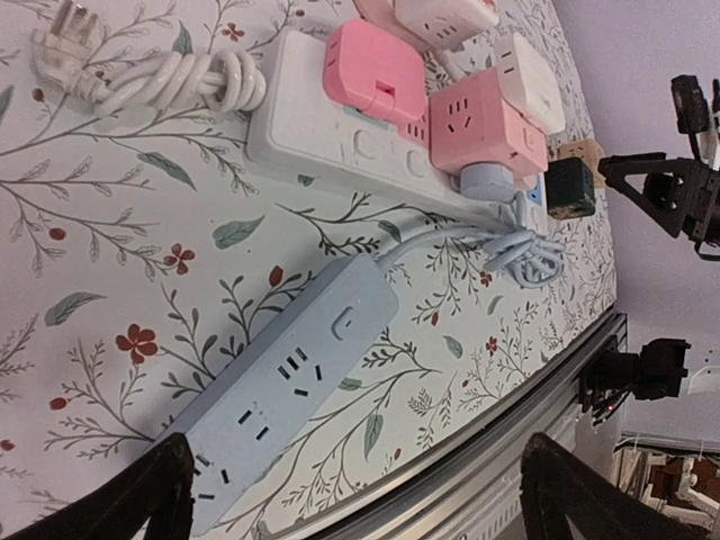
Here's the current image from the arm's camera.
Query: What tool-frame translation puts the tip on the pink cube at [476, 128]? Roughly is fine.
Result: 7 cm to the right, 7 cm up and 17 cm forward.
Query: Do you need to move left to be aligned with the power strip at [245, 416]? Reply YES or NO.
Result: YES.
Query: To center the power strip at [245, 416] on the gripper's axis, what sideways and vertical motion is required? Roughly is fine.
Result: Shift 5 cm to the left and 4 cm down.
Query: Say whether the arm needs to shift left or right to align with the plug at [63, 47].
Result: The plug at [63, 47]? left.
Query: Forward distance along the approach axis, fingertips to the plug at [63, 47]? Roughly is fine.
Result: 10 cm ahead.
